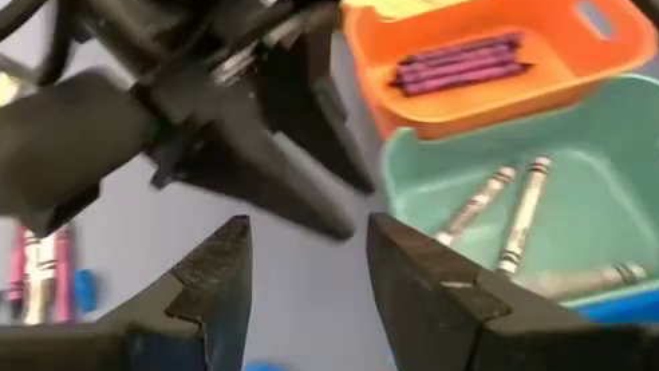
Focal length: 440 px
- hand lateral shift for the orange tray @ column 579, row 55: Right by 19 cm
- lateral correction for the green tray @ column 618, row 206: Right
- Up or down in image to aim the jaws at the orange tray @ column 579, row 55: Up
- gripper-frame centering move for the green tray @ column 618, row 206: Right by 19 cm / down by 5 cm
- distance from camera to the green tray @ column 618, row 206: 25 cm
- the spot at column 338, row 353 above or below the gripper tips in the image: Below
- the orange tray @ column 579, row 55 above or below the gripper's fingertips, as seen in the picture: Above
